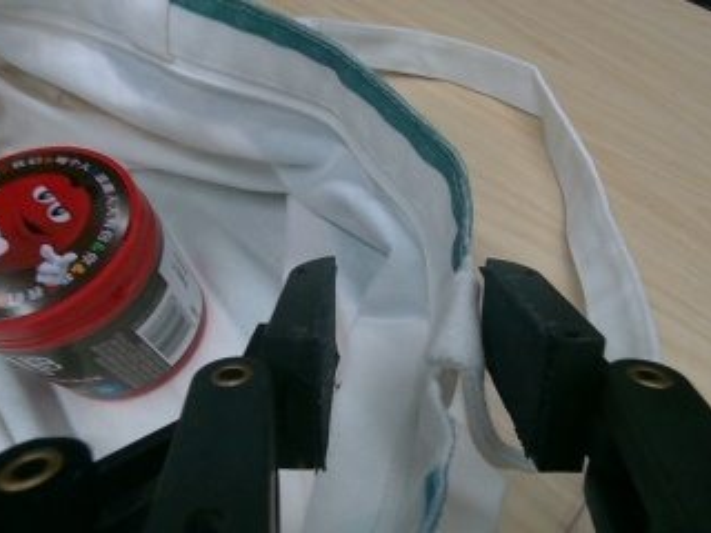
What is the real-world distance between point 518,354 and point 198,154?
0.175 m

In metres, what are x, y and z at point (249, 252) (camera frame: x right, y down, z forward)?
(-0.048, -0.007, 0.221)

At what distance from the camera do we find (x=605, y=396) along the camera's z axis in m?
0.067

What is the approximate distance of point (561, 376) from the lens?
0.072 metres

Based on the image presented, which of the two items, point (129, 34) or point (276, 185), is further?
point (276, 185)

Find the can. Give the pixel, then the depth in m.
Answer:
(41, 267), 0.133 m

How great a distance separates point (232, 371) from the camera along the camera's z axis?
0.070 m

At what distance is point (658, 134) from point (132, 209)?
26.8 cm

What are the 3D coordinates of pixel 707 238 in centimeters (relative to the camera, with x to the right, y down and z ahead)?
(17.1, -1.3, 22.8)

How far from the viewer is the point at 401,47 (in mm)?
276

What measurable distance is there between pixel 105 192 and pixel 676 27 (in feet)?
1.165

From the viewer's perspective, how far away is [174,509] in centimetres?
4.8

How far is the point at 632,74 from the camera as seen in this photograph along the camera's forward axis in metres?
0.286

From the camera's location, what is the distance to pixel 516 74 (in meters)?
0.265

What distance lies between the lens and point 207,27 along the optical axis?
0.166m

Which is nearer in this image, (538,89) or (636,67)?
(538,89)

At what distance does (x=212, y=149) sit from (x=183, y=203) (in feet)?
0.144
